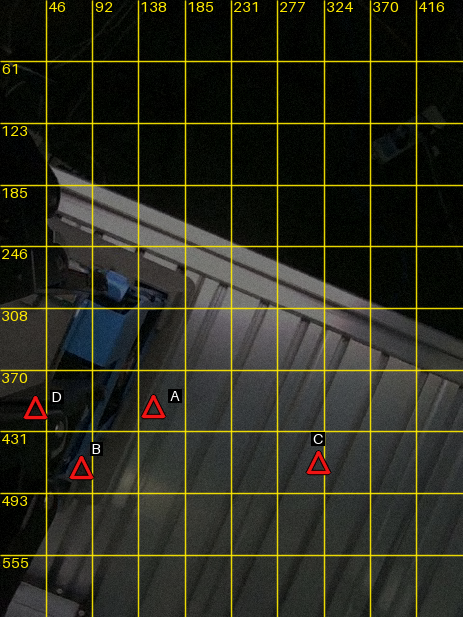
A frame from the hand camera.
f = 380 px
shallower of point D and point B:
Point D
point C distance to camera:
0.339 m
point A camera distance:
0.335 m
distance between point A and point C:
0.155 m
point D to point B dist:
0.235 m
